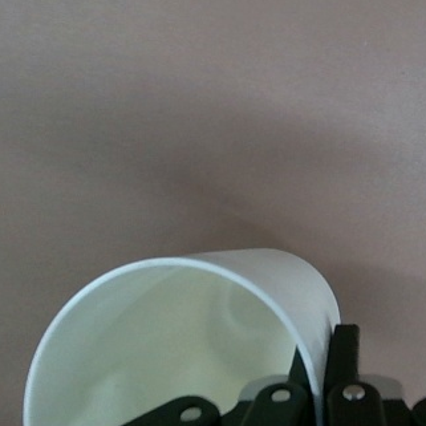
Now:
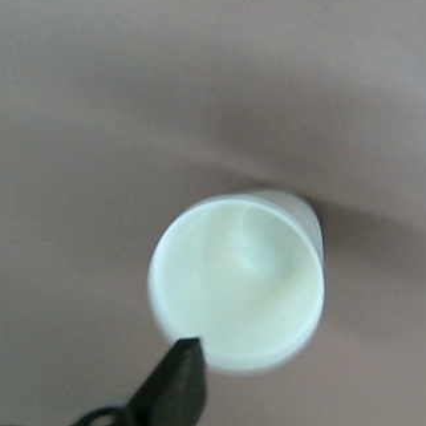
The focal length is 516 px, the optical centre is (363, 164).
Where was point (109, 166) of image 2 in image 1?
[88, 157]
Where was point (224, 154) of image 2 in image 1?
[233, 146]
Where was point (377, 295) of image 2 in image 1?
[411, 322]
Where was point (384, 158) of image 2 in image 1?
[424, 156]
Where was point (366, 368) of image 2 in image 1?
hidden
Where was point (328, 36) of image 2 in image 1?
[364, 11]
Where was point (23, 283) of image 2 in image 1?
out of view
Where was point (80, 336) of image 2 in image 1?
hidden
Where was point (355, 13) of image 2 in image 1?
out of view
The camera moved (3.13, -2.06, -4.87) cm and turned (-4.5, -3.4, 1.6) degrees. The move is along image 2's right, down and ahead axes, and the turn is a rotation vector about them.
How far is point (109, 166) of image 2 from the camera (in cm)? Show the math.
In image 1: (88, 157)
Lens distortion: small
With the camera's turn undone = (88, 157) rotated by (4.5, 3.4, -1.6) degrees = (125, 124)
Shift in y = 124 - 166 = -42 px
Pixels from centre = 124 - 164 = -40 px
Depth = (focal length * move down - pixels from centre * move ahead) / shift = (516 * (-2.06) - (-40) * (-4.87)) / (-42) = (-1062.96 - 194.8) / (-42) = -1257.76 / (-42) = 29.9 cm
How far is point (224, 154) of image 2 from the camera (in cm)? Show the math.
In image 1: (233, 146)
Lens distortion: small
With the camera's turn undone = (233, 146) rotated by (4.5, 3.4, -1.6) degrees = (263, 109)
Shift in y = 109 - 154 = -45 px
Pixels from centre = 109 - 164 = -55 px
Depth = (focal length * move down - pixels from centre * move ahead) / shift = (516 * (-2.06) - (-55) * (-4.87)) / (-45) = (-1062.96 - 267.85) / (-45) = -1330.81 / (-45) = 29.6 cm
